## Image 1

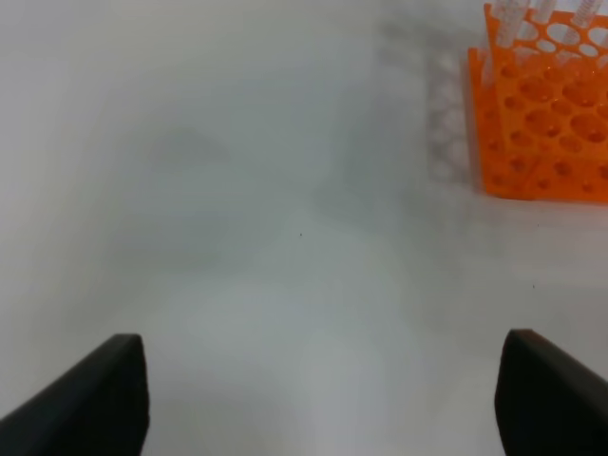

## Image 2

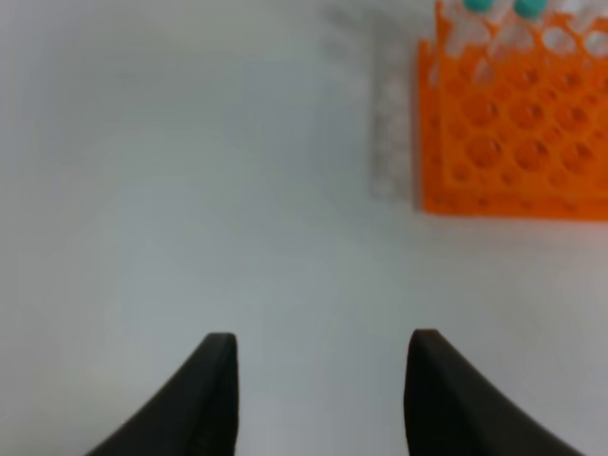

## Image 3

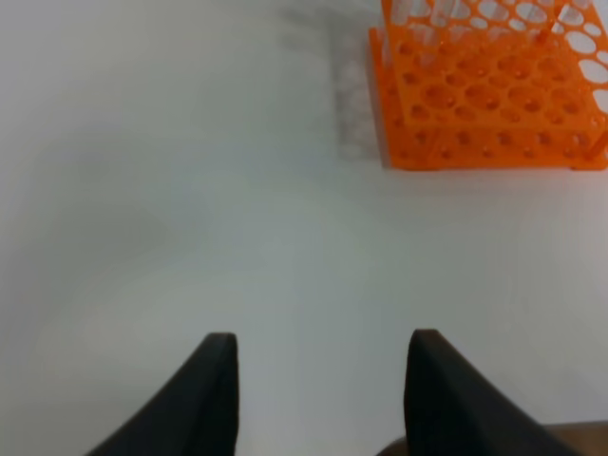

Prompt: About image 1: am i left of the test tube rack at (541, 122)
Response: Yes

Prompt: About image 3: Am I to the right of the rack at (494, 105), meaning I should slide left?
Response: No

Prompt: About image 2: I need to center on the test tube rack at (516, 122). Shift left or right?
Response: Right

